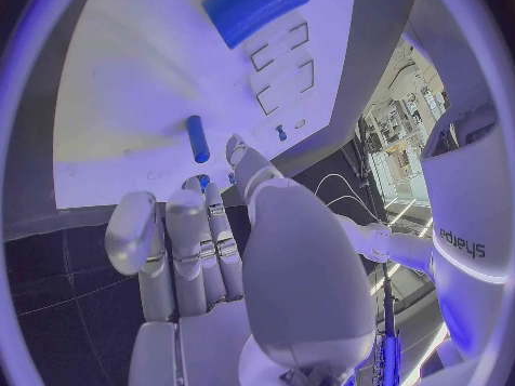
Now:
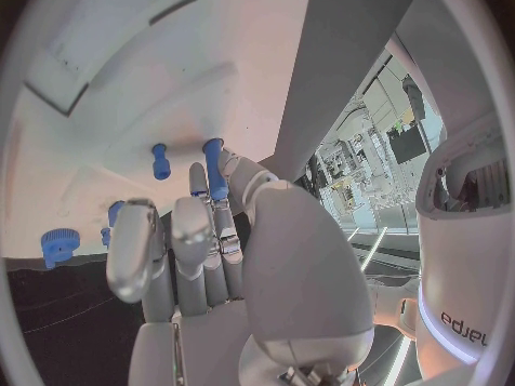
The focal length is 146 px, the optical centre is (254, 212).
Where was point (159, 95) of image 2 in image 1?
[285, 105]
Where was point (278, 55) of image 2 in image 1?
[330, 81]
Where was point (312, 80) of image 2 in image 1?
[348, 83]
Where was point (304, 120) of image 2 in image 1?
[347, 101]
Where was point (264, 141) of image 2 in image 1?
[323, 117]
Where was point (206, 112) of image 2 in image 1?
[299, 109]
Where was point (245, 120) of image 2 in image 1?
[314, 109]
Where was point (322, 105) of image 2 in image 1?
[358, 91]
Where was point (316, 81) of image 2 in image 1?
[351, 82]
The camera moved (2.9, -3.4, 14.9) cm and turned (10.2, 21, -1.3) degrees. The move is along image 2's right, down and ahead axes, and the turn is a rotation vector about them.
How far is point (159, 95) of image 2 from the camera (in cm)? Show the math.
In image 1: (285, 105)
Lens distortion: too large to triangulate
Depth by eye ≈ 6.5 cm
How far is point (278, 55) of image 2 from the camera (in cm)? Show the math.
In image 1: (330, 81)
Lens distortion: too large to triangulate
Depth by eye ≈ 8.1 cm
